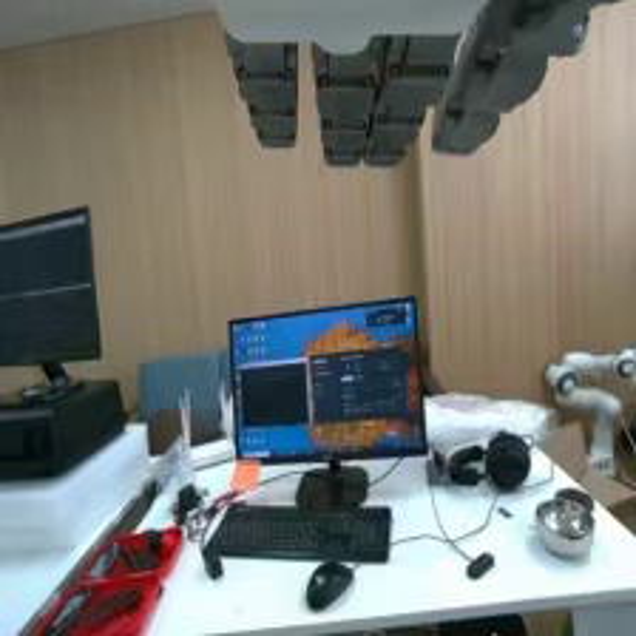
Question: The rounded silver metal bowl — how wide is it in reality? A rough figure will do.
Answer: 10 centimeters

